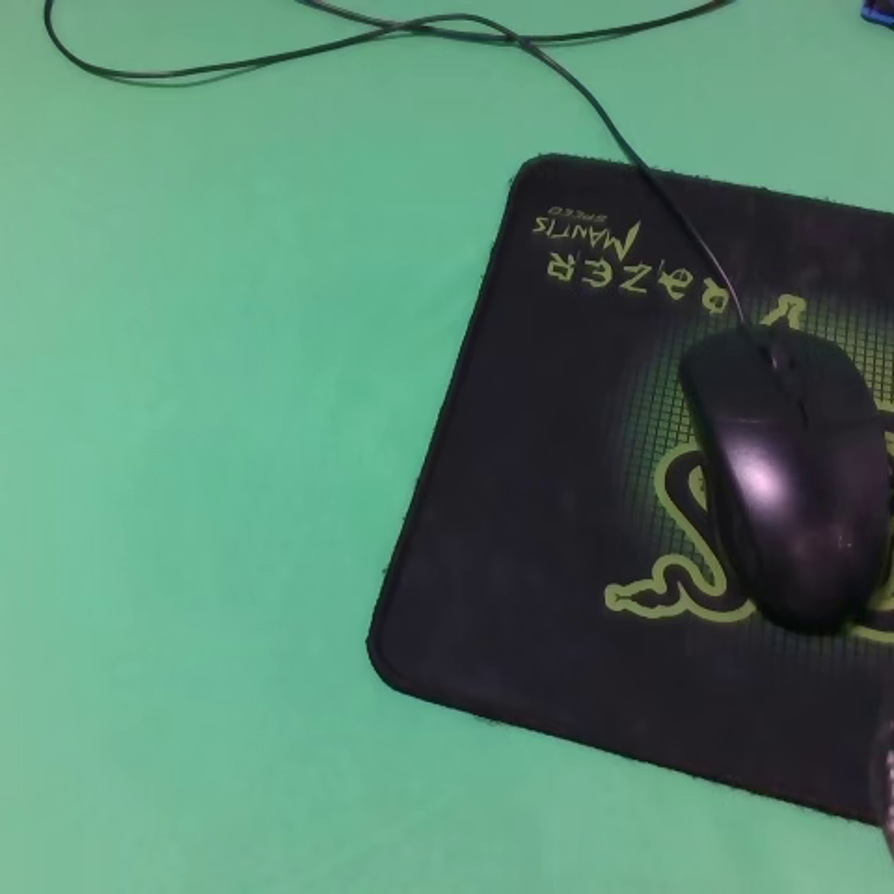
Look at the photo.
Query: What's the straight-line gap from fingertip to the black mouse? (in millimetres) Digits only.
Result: 287
